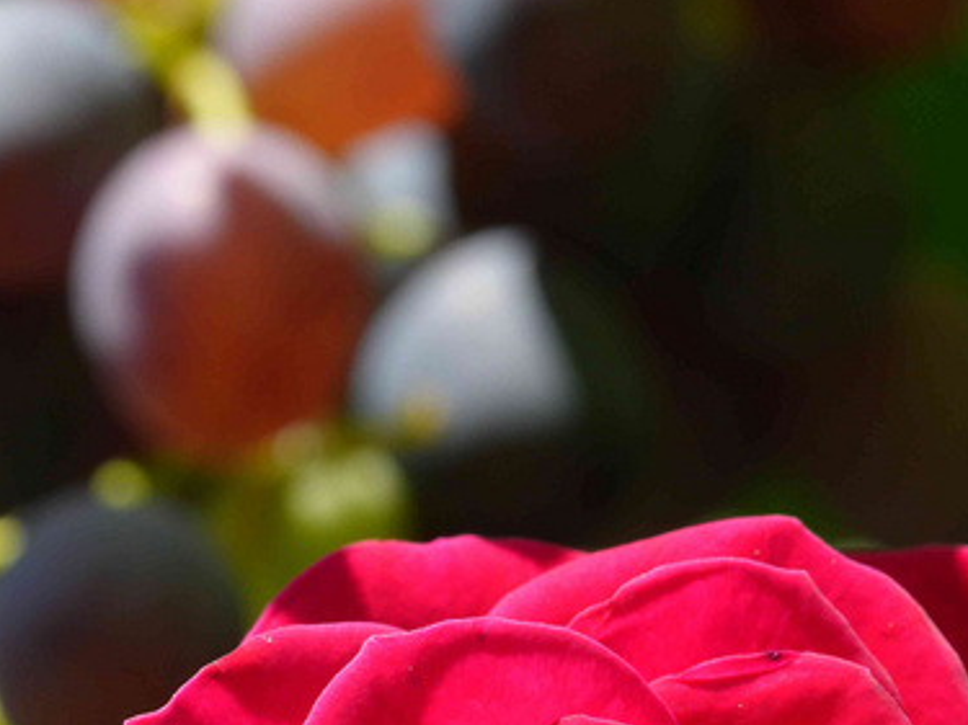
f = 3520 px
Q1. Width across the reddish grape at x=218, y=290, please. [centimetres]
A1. The reddish grape at x=218, y=290: about 2.1 cm.

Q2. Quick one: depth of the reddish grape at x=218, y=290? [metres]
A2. I'd say 0.239 m.

